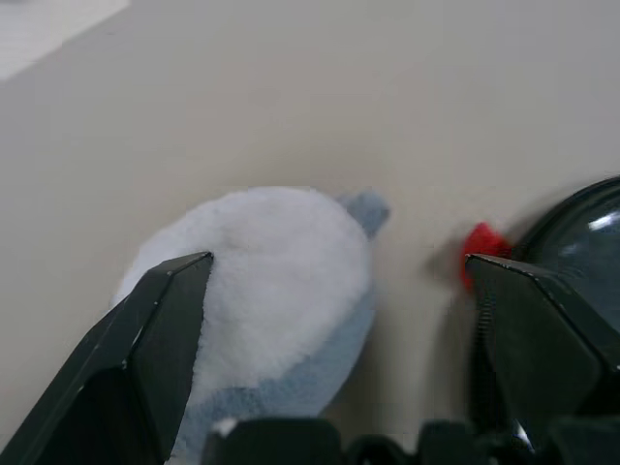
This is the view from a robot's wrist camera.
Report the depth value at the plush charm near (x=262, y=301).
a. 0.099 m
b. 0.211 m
a
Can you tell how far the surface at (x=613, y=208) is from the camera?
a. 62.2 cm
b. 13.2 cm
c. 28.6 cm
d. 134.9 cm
b
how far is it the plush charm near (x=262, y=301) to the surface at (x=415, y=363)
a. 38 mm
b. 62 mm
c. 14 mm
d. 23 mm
b
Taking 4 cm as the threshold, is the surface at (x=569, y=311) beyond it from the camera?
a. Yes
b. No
a
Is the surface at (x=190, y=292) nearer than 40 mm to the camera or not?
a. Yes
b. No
b
